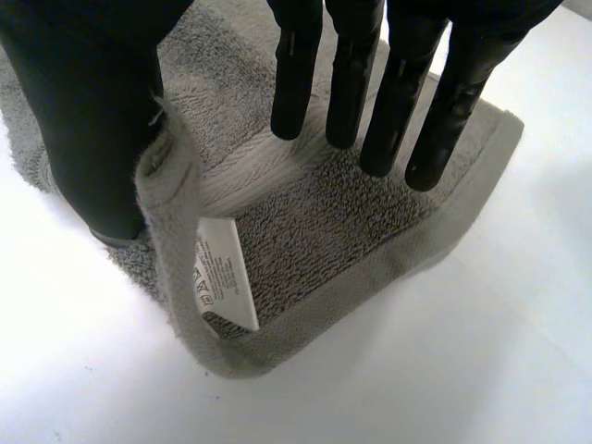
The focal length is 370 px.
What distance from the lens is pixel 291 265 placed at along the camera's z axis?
167 millimetres

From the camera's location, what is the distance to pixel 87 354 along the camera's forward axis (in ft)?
0.46

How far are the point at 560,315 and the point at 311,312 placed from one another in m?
0.14

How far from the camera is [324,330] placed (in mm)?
164

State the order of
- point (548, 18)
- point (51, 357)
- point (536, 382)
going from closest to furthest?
point (51, 357) < point (536, 382) < point (548, 18)

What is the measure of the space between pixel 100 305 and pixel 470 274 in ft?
0.61

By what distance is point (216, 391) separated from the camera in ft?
0.46

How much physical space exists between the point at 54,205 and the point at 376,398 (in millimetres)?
169

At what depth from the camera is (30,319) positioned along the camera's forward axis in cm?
14.2

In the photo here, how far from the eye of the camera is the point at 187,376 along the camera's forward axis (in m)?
0.14

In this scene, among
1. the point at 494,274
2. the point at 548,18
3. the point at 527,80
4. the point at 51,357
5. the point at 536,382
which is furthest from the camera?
the point at 548,18

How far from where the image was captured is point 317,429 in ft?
0.46

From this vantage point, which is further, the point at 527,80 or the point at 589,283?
the point at 527,80

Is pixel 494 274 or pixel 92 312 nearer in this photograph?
pixel 92 312

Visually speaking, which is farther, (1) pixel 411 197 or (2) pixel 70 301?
(1) pixel 411 197

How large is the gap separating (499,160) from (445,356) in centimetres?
16.1

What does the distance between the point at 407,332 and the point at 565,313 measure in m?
0.10

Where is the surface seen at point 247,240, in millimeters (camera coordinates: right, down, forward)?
(-21, 10, 172)

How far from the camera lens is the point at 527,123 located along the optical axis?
0.31 meters

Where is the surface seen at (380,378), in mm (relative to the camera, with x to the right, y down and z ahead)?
(38, 69, 157)

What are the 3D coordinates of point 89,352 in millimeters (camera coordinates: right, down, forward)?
(-79, 52, 139)

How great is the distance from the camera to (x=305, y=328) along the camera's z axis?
0.16m

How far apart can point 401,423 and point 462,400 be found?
0.03 meters
